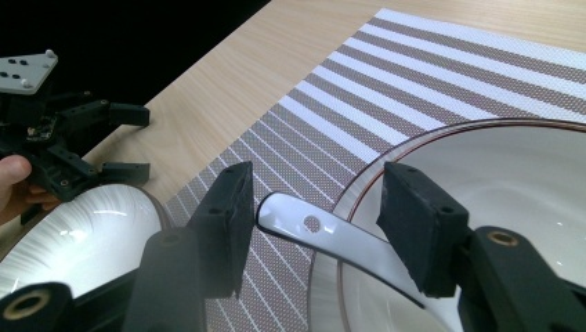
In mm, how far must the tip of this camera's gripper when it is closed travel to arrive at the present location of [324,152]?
125

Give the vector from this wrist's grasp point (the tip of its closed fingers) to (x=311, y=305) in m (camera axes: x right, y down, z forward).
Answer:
(0.001, 0.060, 0.034)

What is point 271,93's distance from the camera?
300 millimetres

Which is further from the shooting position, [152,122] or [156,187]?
[152,122]

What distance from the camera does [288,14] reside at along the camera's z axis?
37.5 cm

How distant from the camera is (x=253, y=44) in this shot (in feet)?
1.196

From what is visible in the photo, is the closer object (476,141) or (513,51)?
(476,141)

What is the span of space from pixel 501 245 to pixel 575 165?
0.243 ft

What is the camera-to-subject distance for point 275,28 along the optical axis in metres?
0.367

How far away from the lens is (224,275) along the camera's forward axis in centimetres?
7.5

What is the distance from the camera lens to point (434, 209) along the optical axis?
0.072m

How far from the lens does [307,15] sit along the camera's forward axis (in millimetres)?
355

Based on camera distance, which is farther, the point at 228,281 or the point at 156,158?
the point at 156,158

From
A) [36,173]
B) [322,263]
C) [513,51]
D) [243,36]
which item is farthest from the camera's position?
[243,36]

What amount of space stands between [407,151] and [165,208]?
224 mm

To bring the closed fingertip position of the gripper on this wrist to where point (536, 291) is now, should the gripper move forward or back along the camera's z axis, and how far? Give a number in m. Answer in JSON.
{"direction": "back", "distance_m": 0.060}

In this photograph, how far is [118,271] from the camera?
0.235 metres

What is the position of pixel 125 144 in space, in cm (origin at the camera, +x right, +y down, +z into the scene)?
(-19.7, -2.5, 35.3)

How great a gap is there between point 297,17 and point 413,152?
300 mm

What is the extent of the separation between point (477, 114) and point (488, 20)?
0.336 ft

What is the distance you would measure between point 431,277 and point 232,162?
21.3 centimetres

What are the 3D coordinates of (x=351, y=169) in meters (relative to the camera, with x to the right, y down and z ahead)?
(0.043, 0.003, 0.217)

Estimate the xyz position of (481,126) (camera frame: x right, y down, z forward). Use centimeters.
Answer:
(7.5, -1.6, 11.8)

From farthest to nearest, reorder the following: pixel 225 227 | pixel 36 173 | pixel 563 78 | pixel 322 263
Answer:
pixel 36 173, pixel 563 78, pixel 322 263, pixel 225 227

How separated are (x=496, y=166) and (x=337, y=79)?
177mm

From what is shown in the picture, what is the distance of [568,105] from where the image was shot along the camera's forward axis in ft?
0.604

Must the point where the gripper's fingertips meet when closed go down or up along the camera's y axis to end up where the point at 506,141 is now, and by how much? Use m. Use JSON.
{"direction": "up", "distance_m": 0.018}
